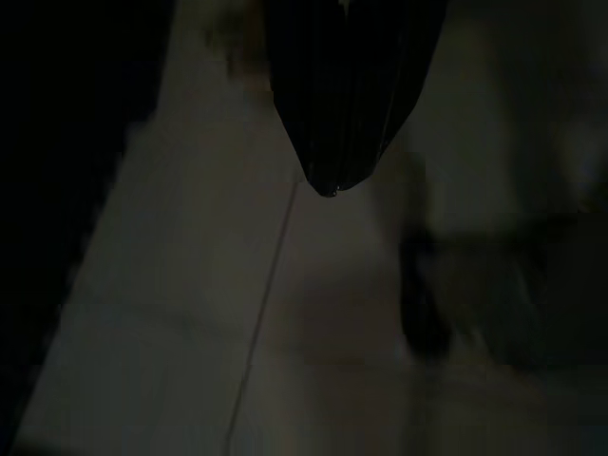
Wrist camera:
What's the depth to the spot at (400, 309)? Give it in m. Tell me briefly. It's about 0.588 m away.
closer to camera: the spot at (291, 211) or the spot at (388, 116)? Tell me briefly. the spot at (388, 116)
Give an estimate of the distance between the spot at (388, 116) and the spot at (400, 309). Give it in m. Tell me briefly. ~0.548 m
